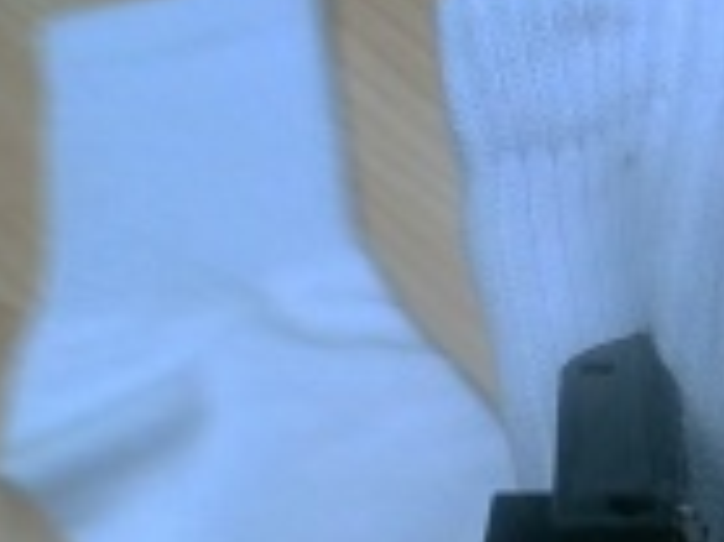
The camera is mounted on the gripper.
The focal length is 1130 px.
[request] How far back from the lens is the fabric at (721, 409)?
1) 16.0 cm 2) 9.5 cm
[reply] 2
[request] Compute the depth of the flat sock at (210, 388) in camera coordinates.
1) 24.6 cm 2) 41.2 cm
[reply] 1
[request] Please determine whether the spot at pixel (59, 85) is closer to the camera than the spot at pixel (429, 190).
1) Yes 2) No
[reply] 2
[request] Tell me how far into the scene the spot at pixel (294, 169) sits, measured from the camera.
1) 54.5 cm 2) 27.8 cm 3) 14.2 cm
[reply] 2
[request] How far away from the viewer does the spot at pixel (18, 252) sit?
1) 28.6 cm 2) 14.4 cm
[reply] 1
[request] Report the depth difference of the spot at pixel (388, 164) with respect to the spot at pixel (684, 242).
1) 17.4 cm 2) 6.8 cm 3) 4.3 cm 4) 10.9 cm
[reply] 1
